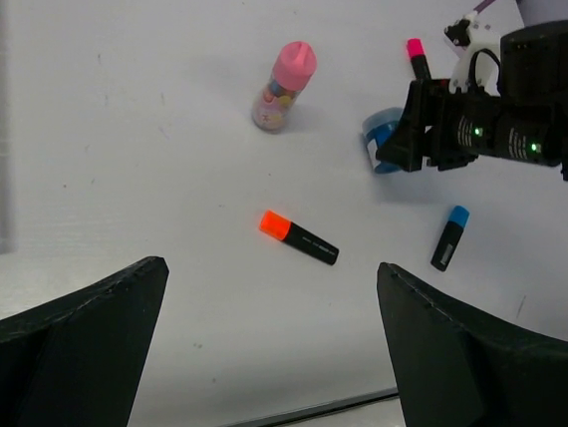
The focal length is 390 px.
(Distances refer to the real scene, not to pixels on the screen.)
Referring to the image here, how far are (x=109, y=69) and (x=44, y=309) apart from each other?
0.458 meters

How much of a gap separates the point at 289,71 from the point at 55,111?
266mm

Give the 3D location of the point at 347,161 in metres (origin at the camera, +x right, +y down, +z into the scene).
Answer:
(0.089, -0.073, 0.552)

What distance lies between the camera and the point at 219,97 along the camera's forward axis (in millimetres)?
515

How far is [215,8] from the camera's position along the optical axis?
558 mm

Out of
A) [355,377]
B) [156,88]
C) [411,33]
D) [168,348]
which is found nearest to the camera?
[168,348]

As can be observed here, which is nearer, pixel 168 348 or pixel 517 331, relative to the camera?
pixel 517 331

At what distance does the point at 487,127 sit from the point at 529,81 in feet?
0.196

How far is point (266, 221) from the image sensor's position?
469 millimetres

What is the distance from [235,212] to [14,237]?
230mm

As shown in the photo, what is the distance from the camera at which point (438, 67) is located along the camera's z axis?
0.680 m

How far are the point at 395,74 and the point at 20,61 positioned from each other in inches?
20.39

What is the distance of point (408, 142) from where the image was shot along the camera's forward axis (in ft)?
1.465

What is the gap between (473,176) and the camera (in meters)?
0.626

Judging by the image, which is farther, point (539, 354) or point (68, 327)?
point (68, 327)

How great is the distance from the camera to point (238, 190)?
48.4cm

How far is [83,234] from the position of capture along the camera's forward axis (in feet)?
1.344

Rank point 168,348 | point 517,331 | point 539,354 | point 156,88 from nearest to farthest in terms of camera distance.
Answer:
point 539,354 < point 517,331 < point 168,348 < point 156,88

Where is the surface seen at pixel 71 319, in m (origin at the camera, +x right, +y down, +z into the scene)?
(-0.048, 0.024, 0.087)

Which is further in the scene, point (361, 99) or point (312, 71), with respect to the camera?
point (361, 99)

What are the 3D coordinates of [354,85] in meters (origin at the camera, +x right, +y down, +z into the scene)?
(0.107, -0.195, 0.601)

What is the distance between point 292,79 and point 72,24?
28.5 centimetres

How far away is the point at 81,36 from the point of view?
1.564ft
